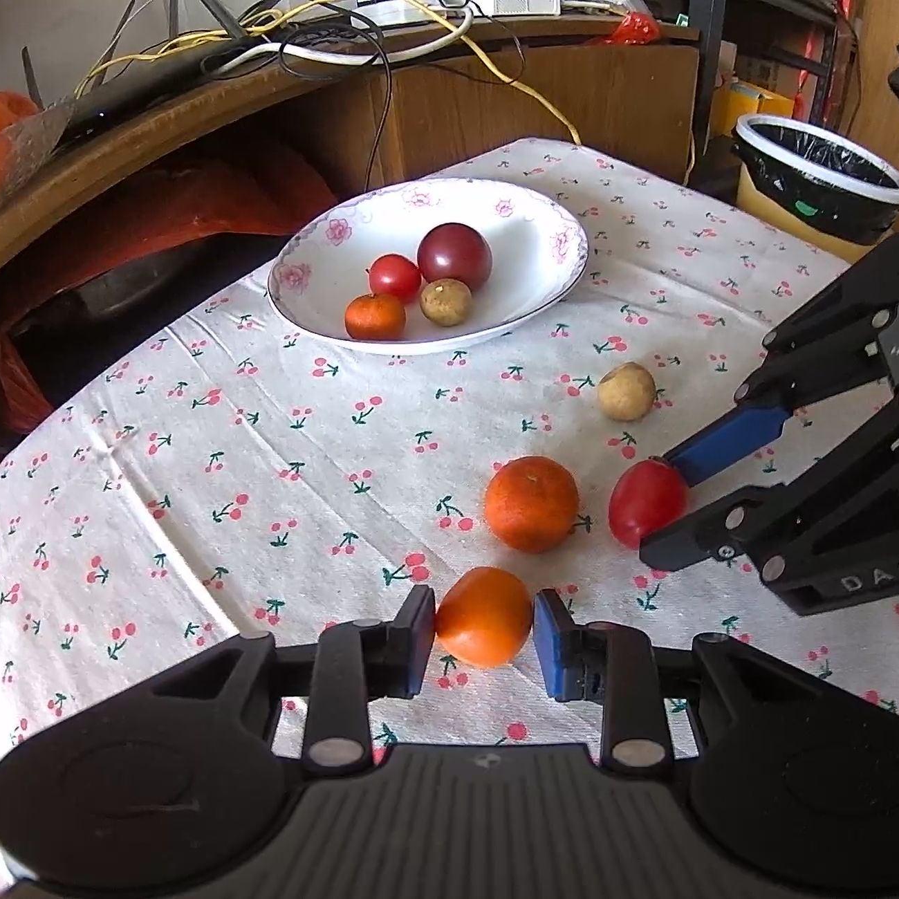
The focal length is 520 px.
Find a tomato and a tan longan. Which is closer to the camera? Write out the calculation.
Tomato: pixel (646, 502), depth ≈ 17.4 cm
Tan longan: pixel (626, 391), depth ≈ 20.8 cm
Comparison: 17.4 < 20.8
Answer: tomato
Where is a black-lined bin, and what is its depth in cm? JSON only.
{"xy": [822, 180], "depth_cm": 40.8}
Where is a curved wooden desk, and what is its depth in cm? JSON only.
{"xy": [207, 118], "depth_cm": 22.3}
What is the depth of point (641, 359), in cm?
24.6
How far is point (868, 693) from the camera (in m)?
0.14
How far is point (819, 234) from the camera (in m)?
0.47
